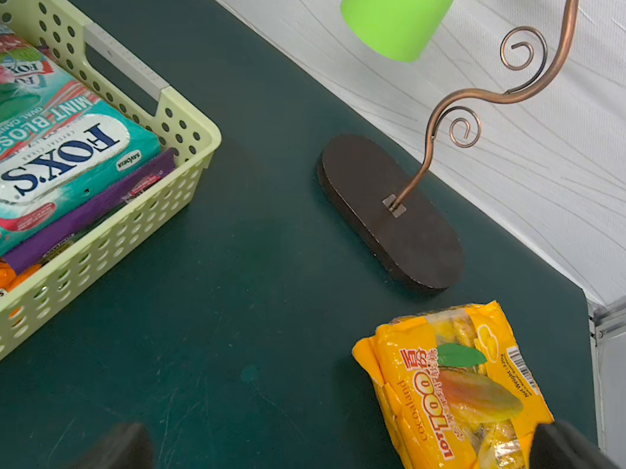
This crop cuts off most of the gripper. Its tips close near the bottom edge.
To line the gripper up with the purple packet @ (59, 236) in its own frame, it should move 19.8 cm to the left and 4.9 cm down.
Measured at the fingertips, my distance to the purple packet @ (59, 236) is 27.4 cm.
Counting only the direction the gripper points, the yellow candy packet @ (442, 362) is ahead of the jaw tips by 20.8 cm.
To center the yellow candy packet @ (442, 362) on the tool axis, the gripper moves 9.5 cm to the right and 18.3 cm down.
